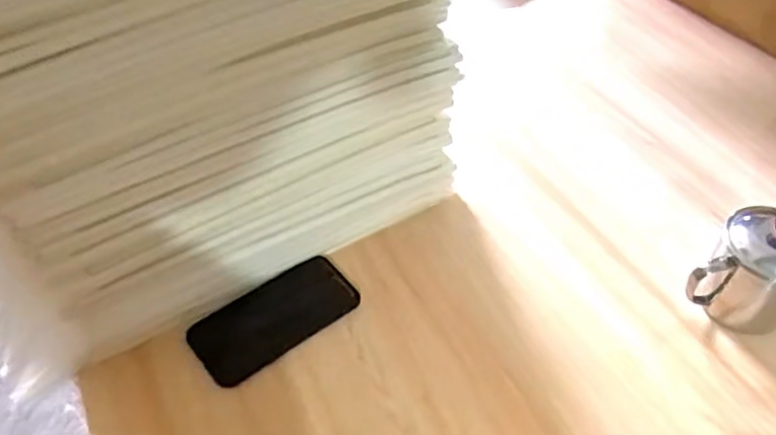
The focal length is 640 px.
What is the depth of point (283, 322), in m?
0.599
